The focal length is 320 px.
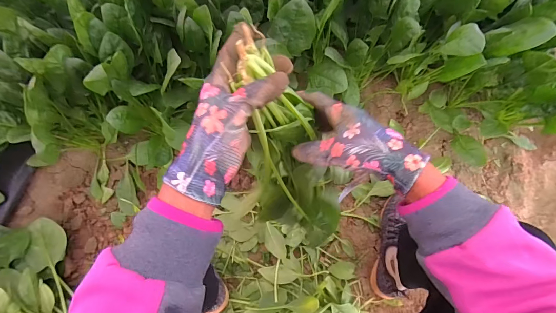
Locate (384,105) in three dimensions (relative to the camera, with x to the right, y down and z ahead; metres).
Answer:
(0.297, -0.142, 0.889)

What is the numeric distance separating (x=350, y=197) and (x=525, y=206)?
458mm

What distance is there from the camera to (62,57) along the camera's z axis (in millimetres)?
544

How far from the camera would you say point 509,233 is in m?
0.28

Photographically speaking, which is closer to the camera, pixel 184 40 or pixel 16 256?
pixel 184 40

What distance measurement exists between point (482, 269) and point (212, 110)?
26.8 cm

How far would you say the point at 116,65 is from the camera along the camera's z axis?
1.876ft

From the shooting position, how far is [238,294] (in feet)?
2.42

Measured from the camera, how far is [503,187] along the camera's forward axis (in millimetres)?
839

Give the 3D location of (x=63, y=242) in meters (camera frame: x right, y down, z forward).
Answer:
(-0.482, 0.193, 0.720)

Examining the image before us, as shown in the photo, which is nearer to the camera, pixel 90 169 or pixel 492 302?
pixel 492 302

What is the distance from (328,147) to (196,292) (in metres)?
0.18

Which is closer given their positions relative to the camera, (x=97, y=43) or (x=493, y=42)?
(x=97, y=43)

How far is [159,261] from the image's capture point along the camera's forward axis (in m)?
0.26

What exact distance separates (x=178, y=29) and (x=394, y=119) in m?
0.59

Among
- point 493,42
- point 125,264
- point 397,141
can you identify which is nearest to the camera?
point 125,264

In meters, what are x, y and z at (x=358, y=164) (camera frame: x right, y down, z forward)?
(0.080, 0.008, 0.318)

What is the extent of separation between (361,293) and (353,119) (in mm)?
562

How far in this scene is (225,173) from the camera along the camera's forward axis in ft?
0.96

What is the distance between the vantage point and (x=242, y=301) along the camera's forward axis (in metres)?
0.73

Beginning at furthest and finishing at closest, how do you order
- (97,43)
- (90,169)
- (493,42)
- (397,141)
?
(90,169) → (493,42) → (97,43) → (397,141)

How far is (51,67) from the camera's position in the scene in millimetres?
531

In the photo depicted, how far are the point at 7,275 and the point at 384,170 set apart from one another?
76.5 cm
